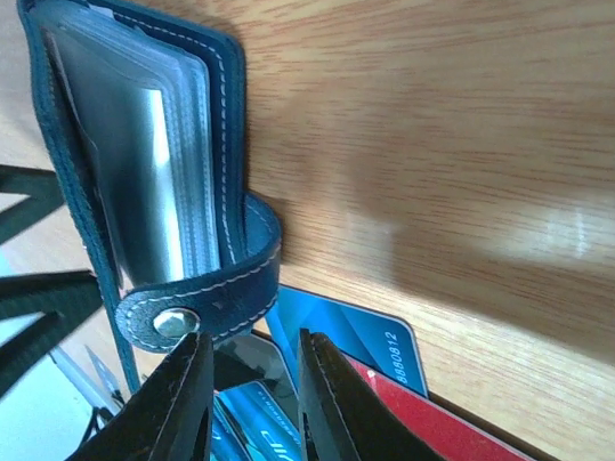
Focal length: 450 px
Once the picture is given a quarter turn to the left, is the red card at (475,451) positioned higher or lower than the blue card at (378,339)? higher
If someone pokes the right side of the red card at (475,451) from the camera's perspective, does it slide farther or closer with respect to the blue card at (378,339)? closer
